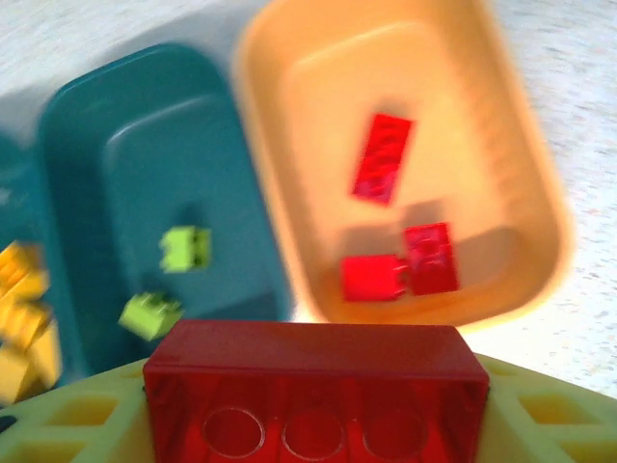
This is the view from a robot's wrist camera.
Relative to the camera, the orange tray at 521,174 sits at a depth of twenty-four centimetres.
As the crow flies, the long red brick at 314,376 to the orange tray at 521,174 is twenty-three centimetres.
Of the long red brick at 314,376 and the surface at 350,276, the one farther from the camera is the surface at 350,276.
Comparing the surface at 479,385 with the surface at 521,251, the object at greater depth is the surface at 521,251.
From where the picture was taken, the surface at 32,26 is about thirty-seven centimetres away.
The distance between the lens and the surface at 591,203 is twenty-seven centimetres.
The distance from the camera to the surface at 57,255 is twenty-seven centimetres.
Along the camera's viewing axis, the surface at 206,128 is thirty-two centimetres out.
